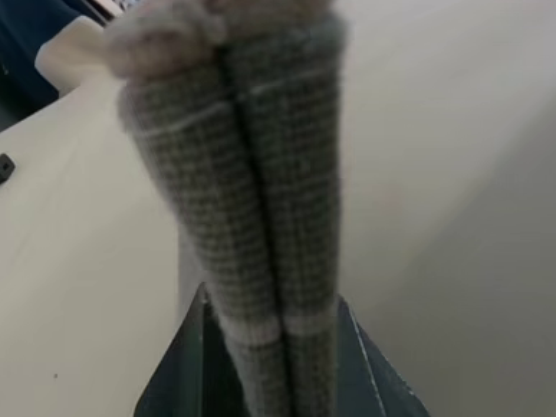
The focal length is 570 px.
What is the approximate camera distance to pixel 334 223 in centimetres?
5.9

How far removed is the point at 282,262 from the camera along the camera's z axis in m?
0.06

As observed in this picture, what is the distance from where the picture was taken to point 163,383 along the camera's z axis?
0.215 feet

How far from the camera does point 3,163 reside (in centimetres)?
65.1

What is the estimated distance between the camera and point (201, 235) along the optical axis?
57mm

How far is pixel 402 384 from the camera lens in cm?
6.9

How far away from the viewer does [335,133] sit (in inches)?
2.27

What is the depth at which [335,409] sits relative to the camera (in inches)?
2.44

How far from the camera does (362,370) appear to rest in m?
0.07
